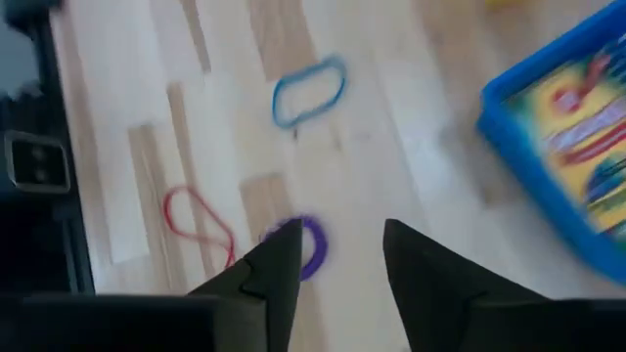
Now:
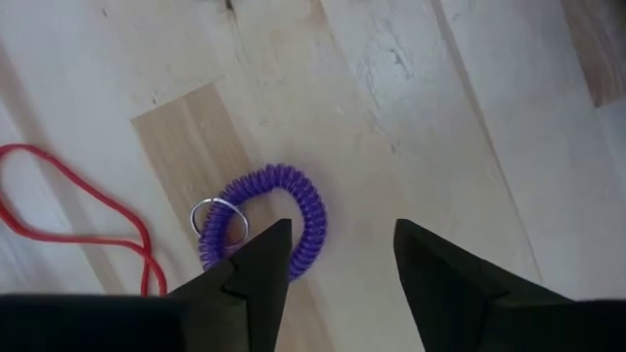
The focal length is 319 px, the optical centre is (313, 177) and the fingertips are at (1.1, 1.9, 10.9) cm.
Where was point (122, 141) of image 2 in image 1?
[232, 192]
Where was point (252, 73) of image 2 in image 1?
[301, 169]
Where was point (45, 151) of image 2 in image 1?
[194, 191]
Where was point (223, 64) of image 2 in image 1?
[288, 163]
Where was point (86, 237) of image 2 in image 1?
[202, 238]
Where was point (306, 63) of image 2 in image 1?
[329, 167]
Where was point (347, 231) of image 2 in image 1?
[340, 255]
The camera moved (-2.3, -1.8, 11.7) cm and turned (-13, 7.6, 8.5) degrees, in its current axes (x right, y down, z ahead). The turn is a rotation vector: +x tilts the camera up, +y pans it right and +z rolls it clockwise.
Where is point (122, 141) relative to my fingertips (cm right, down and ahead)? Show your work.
In image 1: (232, 192)
Lens distortion: small
Without the rotation = (232, 192) rotated by (13, -7.6, -8.5) degrees = (182, 134)
Parallax in x = 182 - 122 = 60 px
Pixels from centre = 182 - 313 = -131 px
Depth = (focal length · move right - pixels from centre · move ahead) / parallax = (319 · (-2.3) - (-131) · 11.7) / 60 = (-733.7 - (-1532.7)) / 60 = 799 / 60 = 13.3 cm
Right of the camera = (x - centre x) · depth / focal length = (122 - 313) · 13.3 / 319 = -8.0 cm
Down from the camera = (y - centre y) · depth / focal length = (141 - 177) · 13.3 / 319 = -1.5 cm
From the fingertips = (right, down, depth) - fingertips = (-8.0, -1.5, 13.3) - (1.1, 1.9, 10.9) = (-9.1, -3.4, 2.4) cm
Between the fingers? no
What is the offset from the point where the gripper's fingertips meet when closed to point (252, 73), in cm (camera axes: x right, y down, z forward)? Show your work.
In image 1: (301, 169)
Lens distortion: small
Without the rotation = (301, 169) rotated by (13, -7.6, -8.5) degrees = (250, 100)
Parallax in y = 100 - 73 = 27 px
Pixels from centre = 100 - 177 = -77 px
Depth = (focal length · move down - pixels from centre · move ahead) / parallax = (319 · (-1.8) - (-77) · 11.7) / 27 = (-574.2 - (-900.9)) / 27 = 326.7 / 27 = 12.1 cm
Right of the camera = (x - centre x) · depth / focal length = (252 - 313) · 12.1 / 319 = -2.3 cm
Down from the camera = (y - centre y) · depth / focal length = (73 - 177) · 12.1 / 319 = -3.9 cm
From the fingertips = (right, down, depth) - fingertips = (-2.3, -3.9, 12.1) - (1.1, 1.9, 10.9) = (-3.4, -5.8, 1.2) cm
Between the fingers? no
